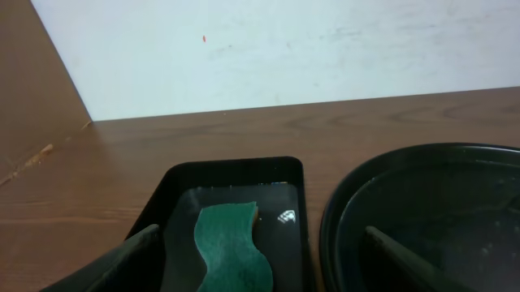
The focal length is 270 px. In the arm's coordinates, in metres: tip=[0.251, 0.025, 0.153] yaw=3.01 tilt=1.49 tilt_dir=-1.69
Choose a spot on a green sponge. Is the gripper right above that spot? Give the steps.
Green sponge: pixel (239, 272)
Spot straight below the gripper: below the image
Offset right in the image ≈ -0.037 m
Offset up in the image ≈ 0.078 m
Image right, in the arm's axes = (cos(yaw), sin(yaw)) = (cos(3.01), sin(3.01)) = (-0.991, 0.131)
Image up, in the arm's axes = (-sin(yaw), cos(yaw)) = (-0.131, -0.991)
Move = offset right * image right + offset up * image up = -0.037 * (-0.991, 0.131) + 0.078 * (-0.131, -0.991) = (0.026, -0.082) m
Goal = tip + move = (0.251, 0.025) + (0.026, -0.082) = (0.277, -0.057) m
Length of the move = sqrt(0.026^2 + (-0.082)^2) = 0.086 m
Lined up (within 0.02 m)? 0.086 >= 0.02, so no
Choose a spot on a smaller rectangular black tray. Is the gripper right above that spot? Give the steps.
Smaller rectangular black tray: pixel (199, 185)
Spot straight below the gripper: below the image
Offset right in the image ≈ -0.113 m
Offset up in the image ≈ 0.240 m
Image right, in the arm's axes = (cos(yaw), sin(yaw)) = (cos(3.01), sin(3.01)) = (-0.991, 0.131)
Image up, in the arm's axes = (-sin(yaw), cos(yaw)) = (-0.131, -0.991)
Move = offset right * image right + offset up * image up = -0.113 * (-0.991, 0.131) + 0.240 * (-0.131, -0.991) = (0.081, -0.253) m
Goal = tip + move = (0.251, 0.025) + (0.081, -0.253) = (0.332, -0.228) m
Length of the move = sqrt(0.081^2 + (-0.253)^2) = 0.266 m
Lined up (within 0.02 m)? 0.266 >= 0.02, so no
